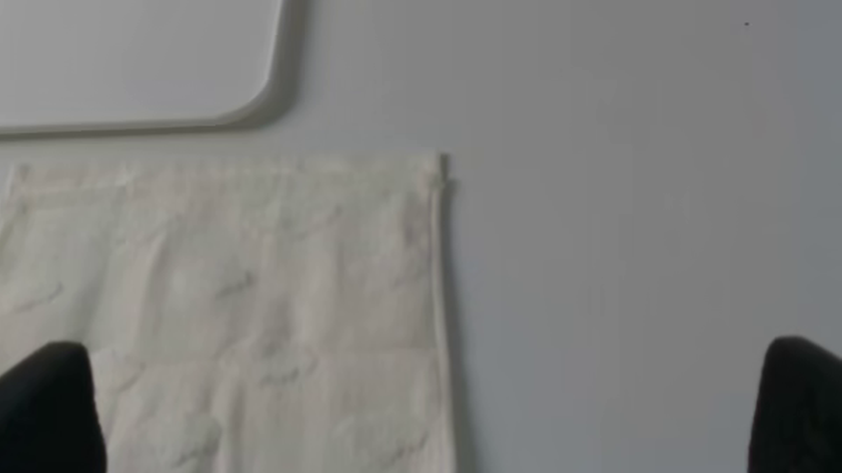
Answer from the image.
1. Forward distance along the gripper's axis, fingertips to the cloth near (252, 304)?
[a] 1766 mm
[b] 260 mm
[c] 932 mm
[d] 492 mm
b
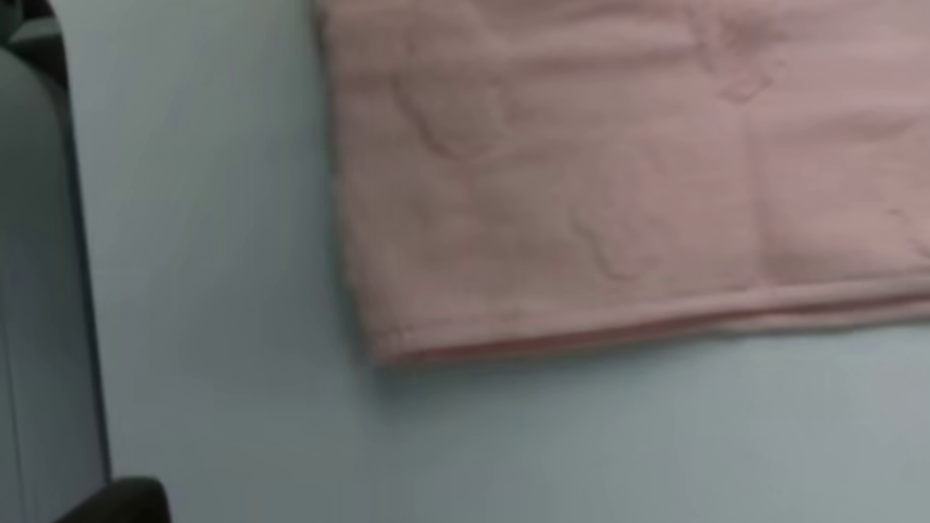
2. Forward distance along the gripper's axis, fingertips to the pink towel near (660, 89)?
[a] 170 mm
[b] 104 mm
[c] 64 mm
a
